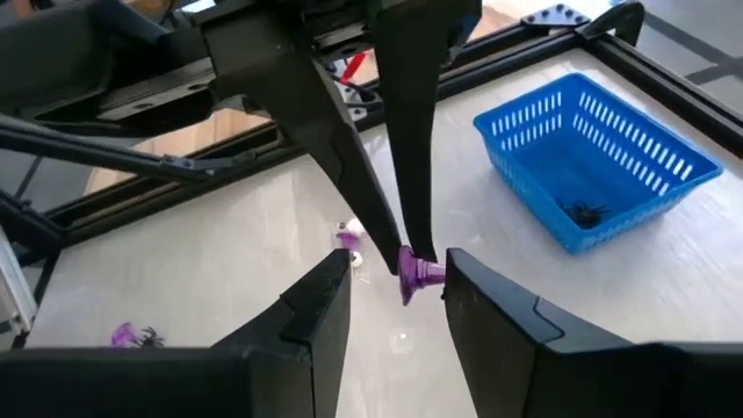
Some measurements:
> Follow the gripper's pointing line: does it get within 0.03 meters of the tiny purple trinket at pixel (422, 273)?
yes
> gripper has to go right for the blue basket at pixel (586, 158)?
yes
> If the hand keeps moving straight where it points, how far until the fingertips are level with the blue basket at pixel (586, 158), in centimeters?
roughly 25.5 centimeters
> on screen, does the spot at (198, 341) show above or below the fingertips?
below
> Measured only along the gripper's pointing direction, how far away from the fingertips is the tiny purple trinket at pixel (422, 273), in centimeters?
roughly 1.4 centimeters
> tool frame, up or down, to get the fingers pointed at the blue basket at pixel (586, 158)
down
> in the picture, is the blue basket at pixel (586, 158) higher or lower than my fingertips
higher
